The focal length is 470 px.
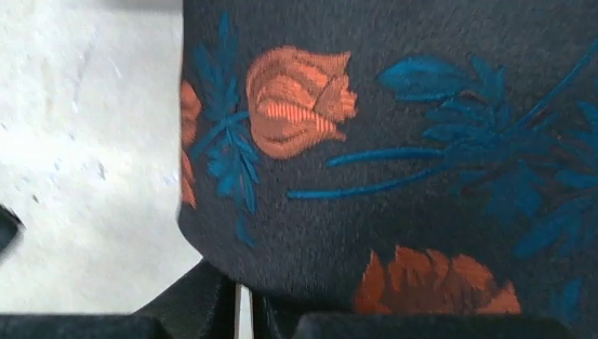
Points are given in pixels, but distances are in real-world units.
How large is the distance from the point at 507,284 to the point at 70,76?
175mm

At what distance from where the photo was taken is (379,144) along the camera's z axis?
0.240 ft

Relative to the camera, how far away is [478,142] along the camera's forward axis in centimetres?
7.2

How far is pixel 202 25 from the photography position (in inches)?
3.30

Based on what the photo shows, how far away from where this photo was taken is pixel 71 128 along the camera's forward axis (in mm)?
189

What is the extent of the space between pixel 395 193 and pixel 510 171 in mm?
17

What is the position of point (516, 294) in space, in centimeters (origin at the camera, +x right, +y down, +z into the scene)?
(3.4, 2.0, 7.7)

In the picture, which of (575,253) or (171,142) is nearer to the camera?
(575,253)

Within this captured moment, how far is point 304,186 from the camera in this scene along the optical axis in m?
0.08

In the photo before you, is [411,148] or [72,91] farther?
[72,91]

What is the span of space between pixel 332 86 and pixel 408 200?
0.069ft

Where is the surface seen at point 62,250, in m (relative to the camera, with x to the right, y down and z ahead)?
(-0.111, 0.038, 0.208)

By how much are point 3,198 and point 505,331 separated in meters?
0.25

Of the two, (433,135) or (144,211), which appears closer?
(433,135)

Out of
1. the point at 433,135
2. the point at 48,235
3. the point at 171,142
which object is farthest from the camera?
the point at 48,235

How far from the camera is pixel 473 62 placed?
0.07 m

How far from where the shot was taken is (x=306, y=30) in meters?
0.07

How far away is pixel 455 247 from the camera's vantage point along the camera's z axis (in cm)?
7.6

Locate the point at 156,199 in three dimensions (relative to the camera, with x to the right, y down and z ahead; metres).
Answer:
(-0.056, 0.012, 0.177)

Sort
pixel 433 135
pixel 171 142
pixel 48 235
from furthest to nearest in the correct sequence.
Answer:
pixel 48 235 > pixel 171 142 > pixel 433 135

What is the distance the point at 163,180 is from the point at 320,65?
0.12 m

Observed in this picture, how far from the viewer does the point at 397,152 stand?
0.239 feet
